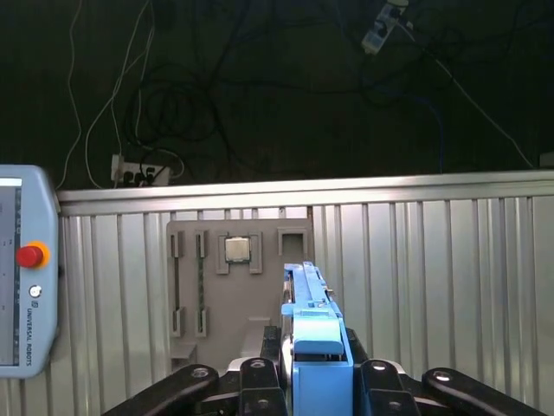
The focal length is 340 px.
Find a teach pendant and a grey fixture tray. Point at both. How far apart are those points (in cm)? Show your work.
Teach pendant: pixel (26, 278), depth ≈ 46.7 cm
Grey fixture tray: pixel (238, 287), depth ≈ 49.1 cm
Gap in the image plane ≈ 29.1 cm
Depth gap = 49.1 - 46.7 = 2.4 cm
Straight-line distance = √(gap in the image plane² + depth gap²) = √(29.1² + 2.4²) = 29.2 cm
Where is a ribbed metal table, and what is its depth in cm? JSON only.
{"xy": [432, 260], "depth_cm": 49.8}
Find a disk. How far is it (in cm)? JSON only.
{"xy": [315, 334], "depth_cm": 12.3}
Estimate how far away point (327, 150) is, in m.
1.331
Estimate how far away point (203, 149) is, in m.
1.329
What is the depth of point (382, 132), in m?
1.333
